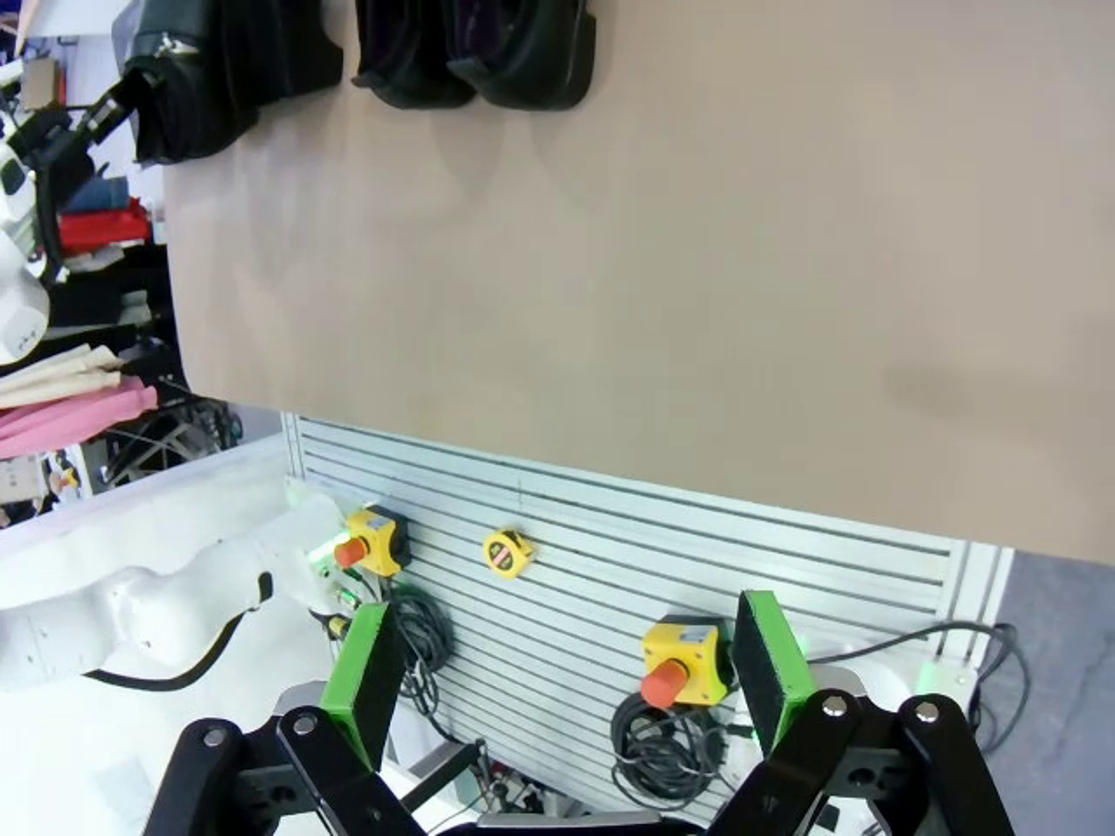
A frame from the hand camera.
### How wide is the yellow tape measure, for grasping purposes?
A. 0.14 meters B. 0.22 meters C. 0.06 meters D. 0.09 meters
C

